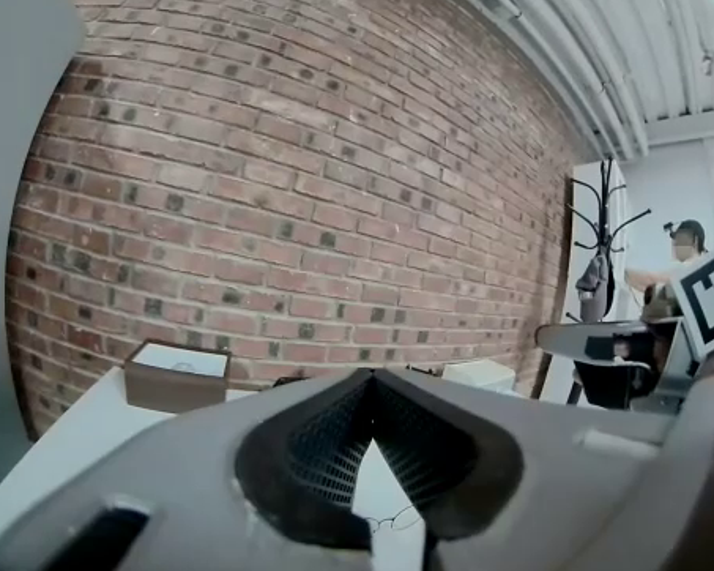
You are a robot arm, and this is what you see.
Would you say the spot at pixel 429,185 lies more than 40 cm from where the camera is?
Yes.
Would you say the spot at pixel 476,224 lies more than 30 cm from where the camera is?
Yes.
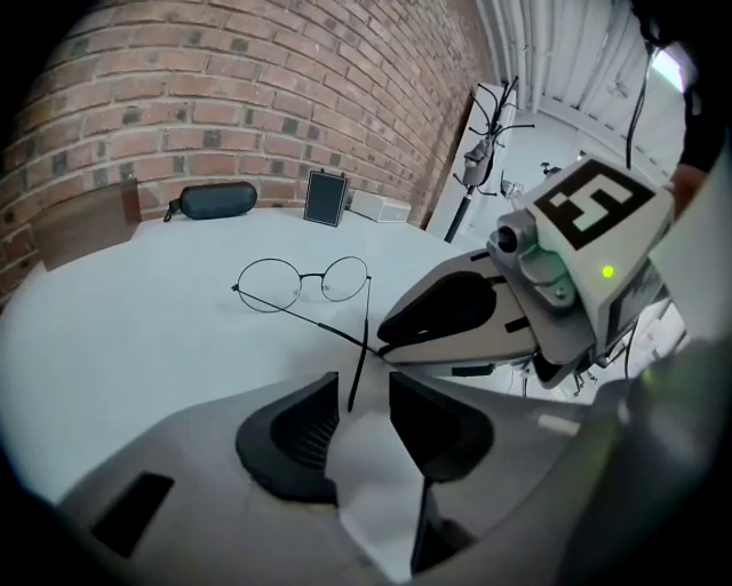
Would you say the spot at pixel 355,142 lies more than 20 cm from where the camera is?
Yes.
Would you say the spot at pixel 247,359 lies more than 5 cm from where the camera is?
Yes.
